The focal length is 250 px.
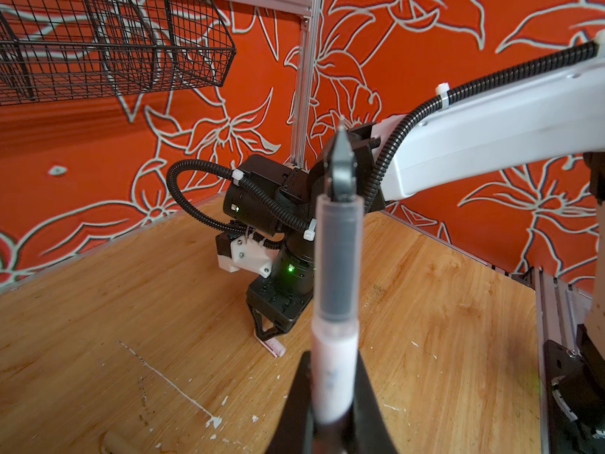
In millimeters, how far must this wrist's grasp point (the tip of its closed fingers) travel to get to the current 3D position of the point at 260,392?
295

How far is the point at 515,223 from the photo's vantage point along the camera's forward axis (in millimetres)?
559

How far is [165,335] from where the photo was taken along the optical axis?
0.388 m

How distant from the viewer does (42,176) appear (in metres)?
0.423

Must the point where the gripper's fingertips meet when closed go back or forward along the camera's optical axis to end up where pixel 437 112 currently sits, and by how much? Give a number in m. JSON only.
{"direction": "forward", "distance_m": 0.084}

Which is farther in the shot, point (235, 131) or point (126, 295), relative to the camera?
point (235, 131)

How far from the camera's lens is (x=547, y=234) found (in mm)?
529

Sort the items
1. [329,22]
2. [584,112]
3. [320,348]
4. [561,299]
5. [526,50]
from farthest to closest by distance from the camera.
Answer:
[329,22]
[561,299]
[526,50]
[584,112]
[320,348]

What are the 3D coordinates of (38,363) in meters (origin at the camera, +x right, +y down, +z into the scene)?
(-0.323, 0.156, 0.353)

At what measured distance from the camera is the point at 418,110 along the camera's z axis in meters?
0.180

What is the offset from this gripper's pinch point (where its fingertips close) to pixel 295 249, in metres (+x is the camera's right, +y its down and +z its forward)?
(-0.015, -0.026, 0.183)

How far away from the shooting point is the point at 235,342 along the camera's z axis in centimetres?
38.7

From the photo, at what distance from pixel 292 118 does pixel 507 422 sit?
31.51 inches

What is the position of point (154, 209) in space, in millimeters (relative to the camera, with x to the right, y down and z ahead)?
(-316, -38, 581)

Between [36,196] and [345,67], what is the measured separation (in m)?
0.672

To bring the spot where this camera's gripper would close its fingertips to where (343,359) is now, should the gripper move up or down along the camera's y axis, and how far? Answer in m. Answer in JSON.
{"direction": "up", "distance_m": 0.019}

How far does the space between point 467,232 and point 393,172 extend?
578mm

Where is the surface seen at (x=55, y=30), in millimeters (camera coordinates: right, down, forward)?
(-322, -242, 358)

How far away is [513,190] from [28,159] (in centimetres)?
88.4

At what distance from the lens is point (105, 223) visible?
1.707 feet

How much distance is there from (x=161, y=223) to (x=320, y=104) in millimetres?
522

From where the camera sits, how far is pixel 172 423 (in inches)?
12.35

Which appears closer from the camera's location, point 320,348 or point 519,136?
point 320,348

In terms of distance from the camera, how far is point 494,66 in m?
0.469

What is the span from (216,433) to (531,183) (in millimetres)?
702

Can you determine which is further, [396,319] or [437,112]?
[396,319]

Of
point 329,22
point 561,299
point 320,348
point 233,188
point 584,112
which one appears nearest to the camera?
point 320,348
